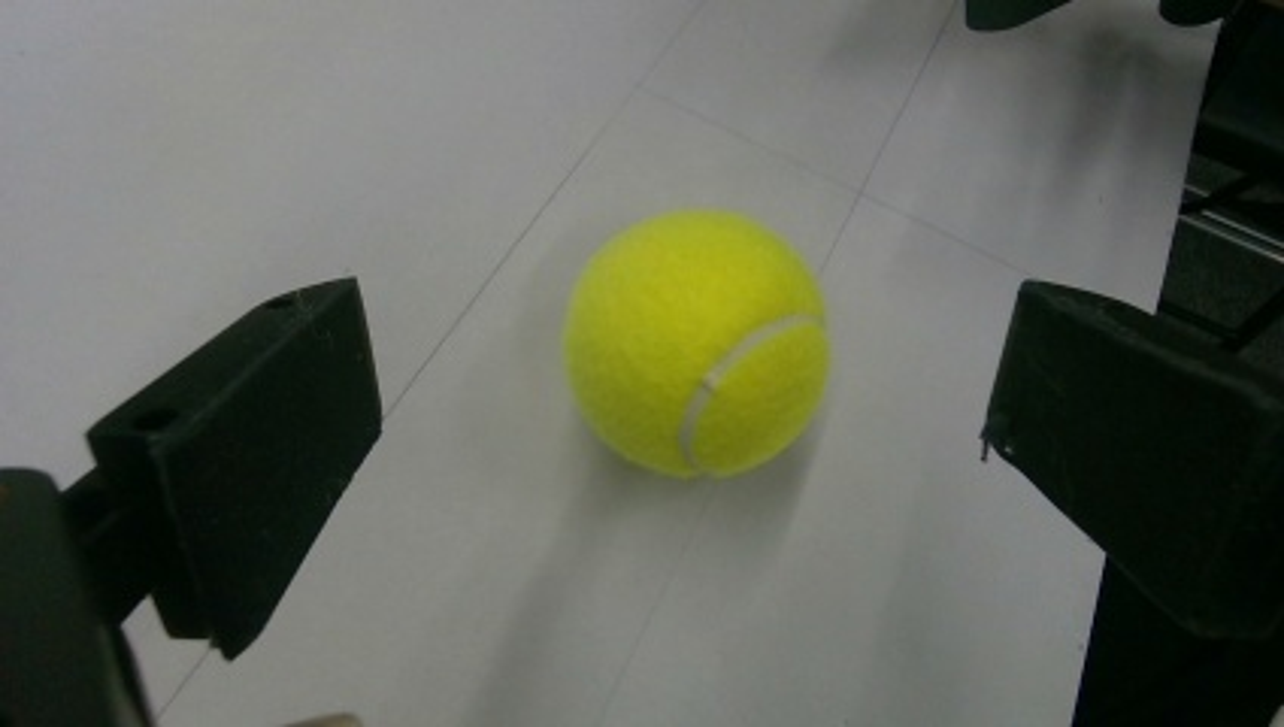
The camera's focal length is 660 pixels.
Edge to edge, the ball spans 6 cm.
The camera depth at the ball is 14 cm.
